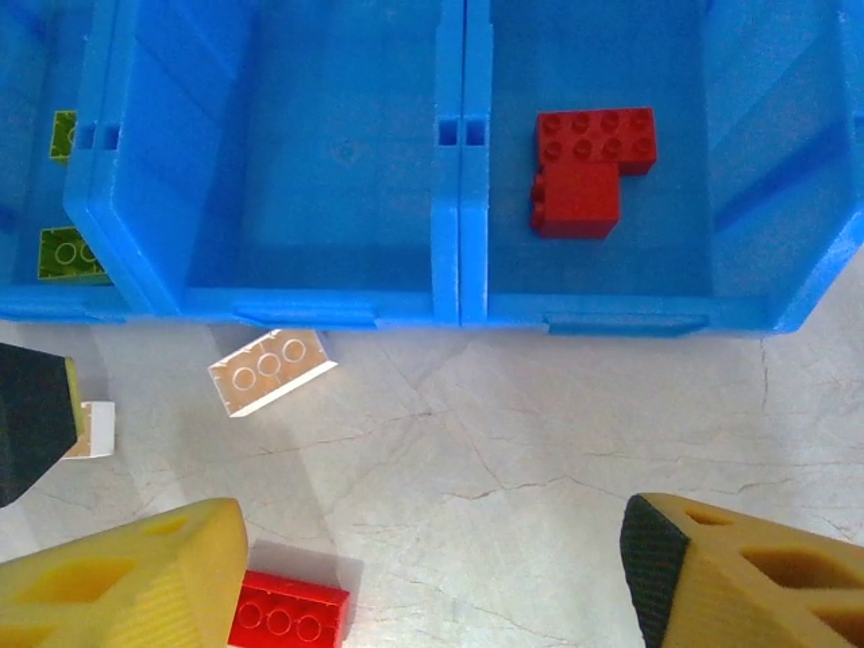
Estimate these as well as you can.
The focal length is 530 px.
Q1. How much reach is still needed along the approach axis to get level with the small red lego at pixel (586, 135), in meters?
A1. 0.244

Q2. You're looking through the wrist camera. How would you move to aim straight at the small red lego at pixel (586, 135), in meters?
A2. right by 0.087; up by 0.037

Q3. Could you tell me the side and height adjustment to line the gripper up with the lime green lego at pixel (64, 118), in meters?
A3. left by 0.227; up by 0.044

Q4. How far apart are the jaw tips and the blue tray at pixel (733, 236), in meters?
A4. 0.252

Q5. Along the direction of approach, how far does the lime green lego at pixel (64, 118) lie ahead of the tips, in meters?
A5. 0.280

